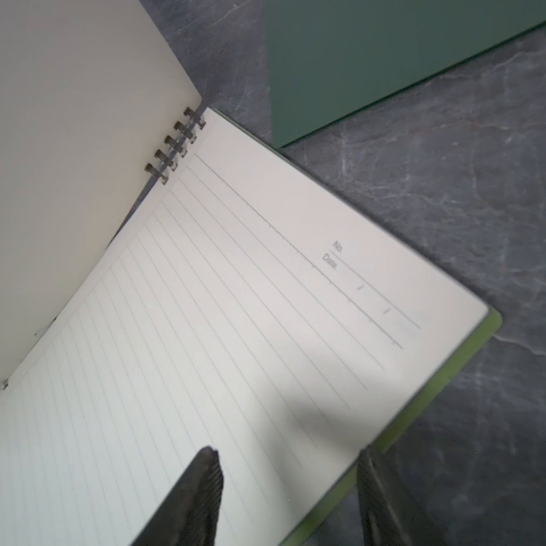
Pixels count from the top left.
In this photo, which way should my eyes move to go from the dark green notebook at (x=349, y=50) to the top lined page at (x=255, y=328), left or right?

Left.

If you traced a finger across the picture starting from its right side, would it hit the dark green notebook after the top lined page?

No.

